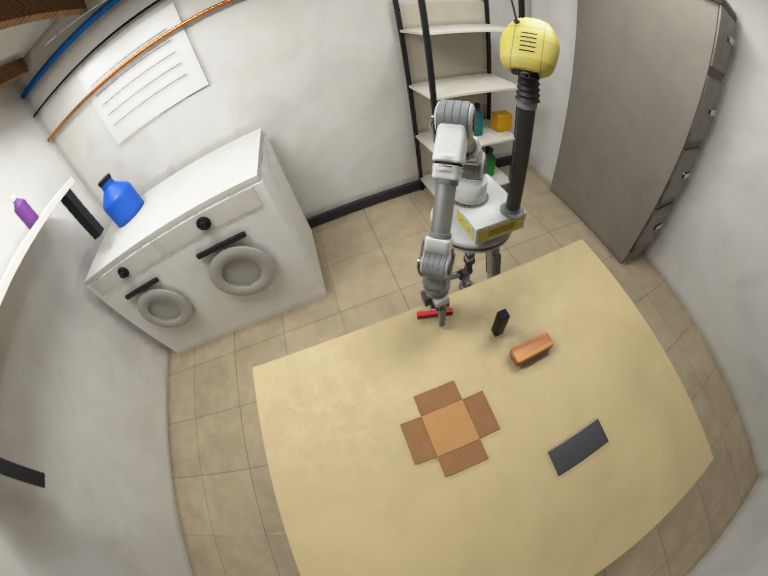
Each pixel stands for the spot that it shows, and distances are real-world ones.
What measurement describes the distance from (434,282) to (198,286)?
150.0 centimetres

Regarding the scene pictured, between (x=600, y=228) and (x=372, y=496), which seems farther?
(x=600, y=228)

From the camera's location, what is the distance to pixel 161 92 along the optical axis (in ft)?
3.73

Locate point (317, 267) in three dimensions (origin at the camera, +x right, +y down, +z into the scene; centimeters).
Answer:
(-47.1, -14.5, 200.8)

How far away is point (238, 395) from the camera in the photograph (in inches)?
65.36

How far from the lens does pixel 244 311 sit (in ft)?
6.00

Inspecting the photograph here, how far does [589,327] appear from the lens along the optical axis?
2.449ft

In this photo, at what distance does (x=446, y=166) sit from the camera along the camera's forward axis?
1.786 ft

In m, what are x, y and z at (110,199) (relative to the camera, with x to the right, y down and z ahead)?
(-1.698, -0.549, 1.161)

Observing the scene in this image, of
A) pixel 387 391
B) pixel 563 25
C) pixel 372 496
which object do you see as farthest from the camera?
pixel 563 25

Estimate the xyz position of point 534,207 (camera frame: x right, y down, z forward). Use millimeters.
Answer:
(1265, -677, 2142)

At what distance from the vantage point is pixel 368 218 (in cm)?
236.4

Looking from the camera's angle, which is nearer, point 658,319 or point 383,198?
point 658,319

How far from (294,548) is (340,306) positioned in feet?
4.94

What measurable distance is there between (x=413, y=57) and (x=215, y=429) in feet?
9.28

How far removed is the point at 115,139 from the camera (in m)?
1.18

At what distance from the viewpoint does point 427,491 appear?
59.6 cm

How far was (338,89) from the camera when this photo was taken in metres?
1.62

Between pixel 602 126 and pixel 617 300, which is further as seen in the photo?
pixel 602 126

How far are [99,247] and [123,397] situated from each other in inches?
40.57

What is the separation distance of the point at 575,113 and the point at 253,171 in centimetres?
217.3

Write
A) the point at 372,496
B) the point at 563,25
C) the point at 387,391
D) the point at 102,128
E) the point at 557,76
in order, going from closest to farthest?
the point at 372,496 < the point at 387,391 < the point at 102,128 < the point at 563,25 < the point at 557,76

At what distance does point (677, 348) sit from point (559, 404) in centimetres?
167.5
